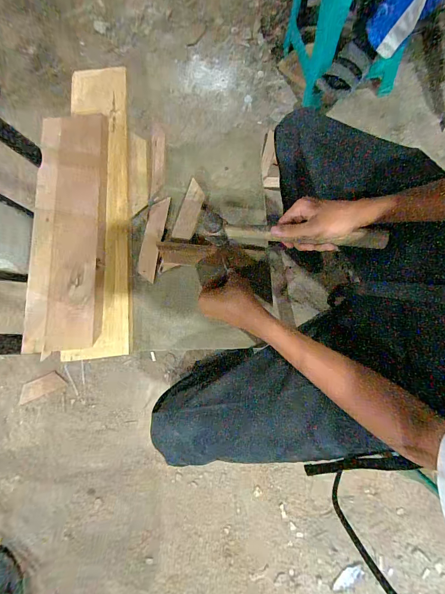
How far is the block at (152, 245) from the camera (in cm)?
51.6
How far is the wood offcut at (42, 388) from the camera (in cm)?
88.2
